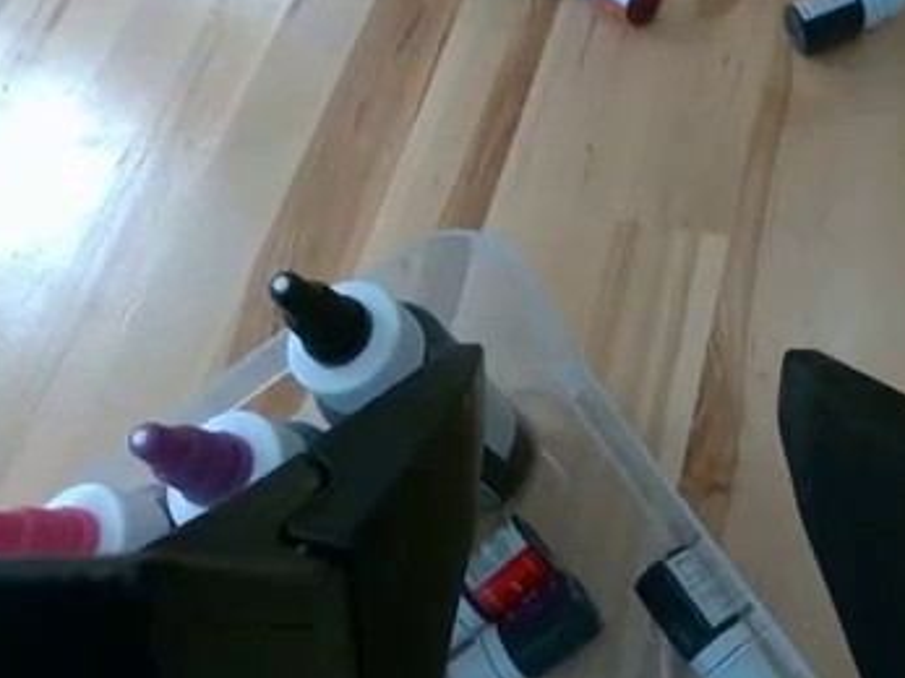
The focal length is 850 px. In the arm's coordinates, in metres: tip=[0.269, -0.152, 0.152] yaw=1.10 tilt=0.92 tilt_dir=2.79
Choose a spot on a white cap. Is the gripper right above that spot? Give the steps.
White cap: pixel (734, 668)
Going straight down, the gripper lands at: (693, 582)
Error right in the image ≈ 0.008 m
Error up in the image ≈ -0.021 m
Image right, in the arm's axes = (cos(yaw), sin(yaw)) = (cos(1.10), sin(1.10)) = (0.454, 0.891)
Image up, in the arm's axes = (-sin(yaw), cos(yaw)) = (-0.891, 0.454)
Move = error right * image right + error up * image up = 0.008 * (0.454, 0.891) + (-0.021) * (-0.891, 0.454) = (0.022, -0.002) m
Target = tip + move = (0.269, -0.152) + (0.022, -0.002) = (0.291, -0.154) m
Distance to move = sqrt(0.022^2 + (-0.002)^2) = 0.022 m
Lined up (within 0.02 m)? 0.022 >= 0.02, so no
